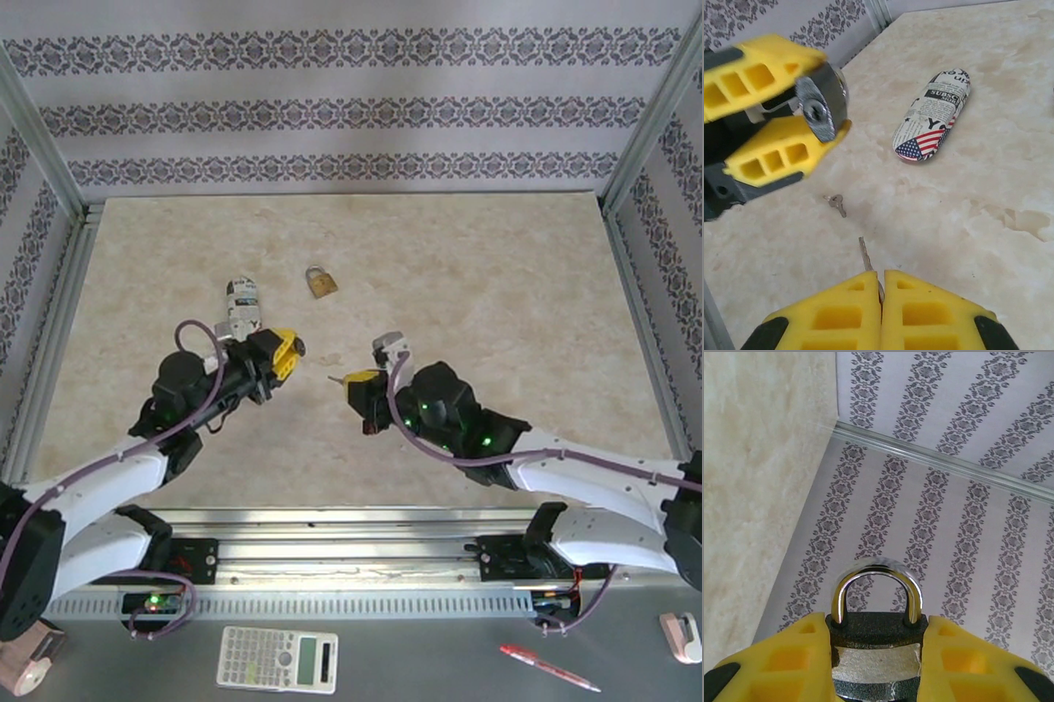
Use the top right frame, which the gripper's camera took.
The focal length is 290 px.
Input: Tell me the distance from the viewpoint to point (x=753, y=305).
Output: Around 33.0 cm
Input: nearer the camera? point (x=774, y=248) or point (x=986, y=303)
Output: Point (x=986, y=303)
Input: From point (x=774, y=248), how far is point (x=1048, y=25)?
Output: Around 52.3 cm
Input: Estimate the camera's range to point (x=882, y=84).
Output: Around 54.3 cm
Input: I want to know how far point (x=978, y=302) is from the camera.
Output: Around 23.7 cm
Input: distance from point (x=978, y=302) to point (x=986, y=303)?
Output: Around 0.6 cm
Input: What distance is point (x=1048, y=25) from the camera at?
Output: Around 44.6 cm
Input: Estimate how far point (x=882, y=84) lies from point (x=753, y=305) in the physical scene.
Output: Around 41.6 cm
